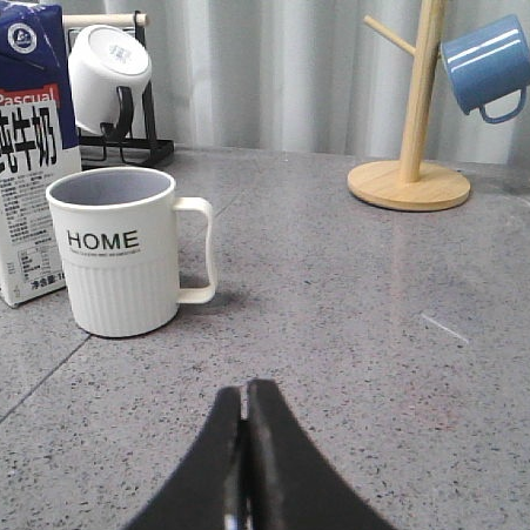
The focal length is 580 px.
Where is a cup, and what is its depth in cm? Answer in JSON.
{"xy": [114, 214], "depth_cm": 34.6}
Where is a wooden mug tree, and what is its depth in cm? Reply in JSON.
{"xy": [411, 185], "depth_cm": 61.6}
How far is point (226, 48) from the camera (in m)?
0.783
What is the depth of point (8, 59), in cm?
36.6
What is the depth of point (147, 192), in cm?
40.4
